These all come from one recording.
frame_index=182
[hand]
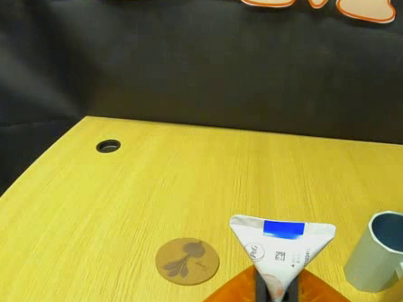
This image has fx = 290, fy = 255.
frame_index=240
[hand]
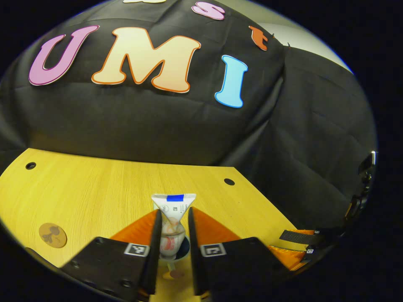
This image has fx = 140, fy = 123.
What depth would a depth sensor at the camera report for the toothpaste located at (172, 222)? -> The toothpaste located at (172, 222) lies at roughly 0.116 m from the camera.
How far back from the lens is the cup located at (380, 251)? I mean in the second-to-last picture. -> From the lens, the cup located at (380, 251) is about 0.237 m away.
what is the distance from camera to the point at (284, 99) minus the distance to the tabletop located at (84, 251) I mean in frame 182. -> From the camera, the point at (284, 99) is more distant than the tabletop located at (84, 251) by 0.265 m.
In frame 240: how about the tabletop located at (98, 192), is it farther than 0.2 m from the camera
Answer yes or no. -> yes
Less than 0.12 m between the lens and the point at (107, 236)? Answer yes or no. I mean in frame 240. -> no
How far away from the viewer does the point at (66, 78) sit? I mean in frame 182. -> The depth at the point at (66, 78) is 0.642 m.
